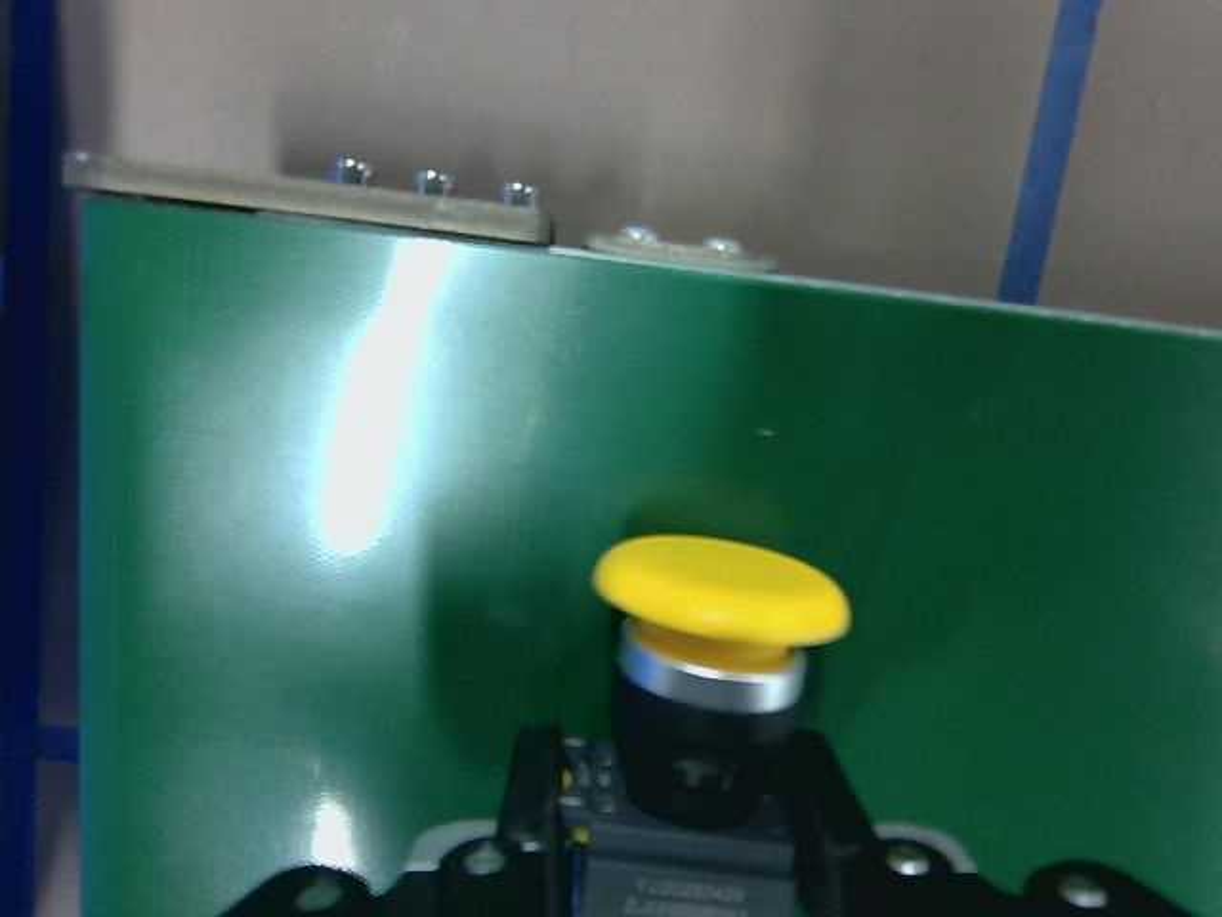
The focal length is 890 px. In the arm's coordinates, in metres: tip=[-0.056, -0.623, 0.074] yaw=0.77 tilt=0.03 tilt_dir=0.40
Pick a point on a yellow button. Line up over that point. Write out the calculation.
Yellow button: at (690, 583)
Spot straight below the gripper: (684, 779)
Error right in the picture: about 0.000 m
Error up in the picture: about 0.042 m
Picture right, in the arm's axes = (cos(yaw), sin(yaw)) = (cos(0.77), sin(0.77)) = (0.718, 0.696)
Picture up, in the arm's axes = (-sin(yaw), cos(yaw)) = (-0.696, 0.718)
Move = error right * picture right + error up * picture up = 0.000 * (0.718, 0.696) + 0.042 * (-0.696, 0.718) = (-0.029, 0.030) m
Goal = tip + move = (-0.056, -0.623) + (-0.029, 0.030) = (-0.085, -0.593) m
Length of the move = sqrt((-0.029)^2 + 0.030^2) = 0.042 m
Lined up before moving (within 0.02 m)? 0.042 >= 0.02, so no
